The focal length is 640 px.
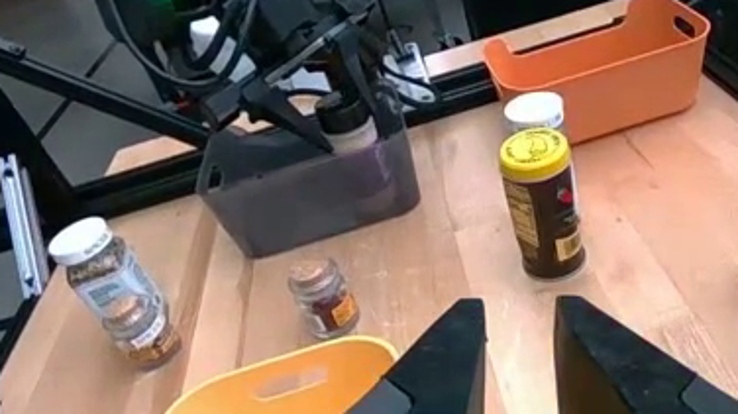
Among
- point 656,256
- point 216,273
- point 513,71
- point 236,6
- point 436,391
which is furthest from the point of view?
point 513,71

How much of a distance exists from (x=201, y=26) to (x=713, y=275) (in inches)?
17.13

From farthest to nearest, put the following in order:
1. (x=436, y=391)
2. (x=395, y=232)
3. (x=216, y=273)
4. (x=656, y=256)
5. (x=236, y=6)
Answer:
(x=216, y=273) → (x=395, y=232) → (x=236, y=6) → (x=656, y=256) → (x=436, y=391)

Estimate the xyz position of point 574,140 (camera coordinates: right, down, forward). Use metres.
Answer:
(0.195, -0.063, 0.581)

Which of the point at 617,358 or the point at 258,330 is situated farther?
the point at 258,330

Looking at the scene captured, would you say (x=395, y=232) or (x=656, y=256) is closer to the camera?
(x=656, y=256)

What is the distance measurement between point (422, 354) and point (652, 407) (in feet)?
0.10

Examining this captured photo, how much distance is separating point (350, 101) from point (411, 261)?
14.7cm

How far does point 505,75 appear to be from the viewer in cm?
64.6

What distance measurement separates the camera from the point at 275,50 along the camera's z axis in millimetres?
527

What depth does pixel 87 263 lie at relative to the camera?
0.52 m

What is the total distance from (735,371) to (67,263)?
1.585 feet

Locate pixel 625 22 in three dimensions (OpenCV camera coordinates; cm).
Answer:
(27.4, -19.8, 64.9)

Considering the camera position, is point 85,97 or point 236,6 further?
point 85,97

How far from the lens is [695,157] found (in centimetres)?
52.4

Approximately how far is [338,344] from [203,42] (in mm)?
285

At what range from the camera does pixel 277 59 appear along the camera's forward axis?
1.750 feet

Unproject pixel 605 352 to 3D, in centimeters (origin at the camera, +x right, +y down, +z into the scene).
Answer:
(3.1, 1.9, 7.9)

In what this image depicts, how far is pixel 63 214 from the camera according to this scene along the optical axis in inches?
30.08

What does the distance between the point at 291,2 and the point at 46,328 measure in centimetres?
38.1

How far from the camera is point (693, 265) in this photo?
431 millimetres

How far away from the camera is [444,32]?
9.326 feet

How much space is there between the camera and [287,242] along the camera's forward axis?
23.81 inches
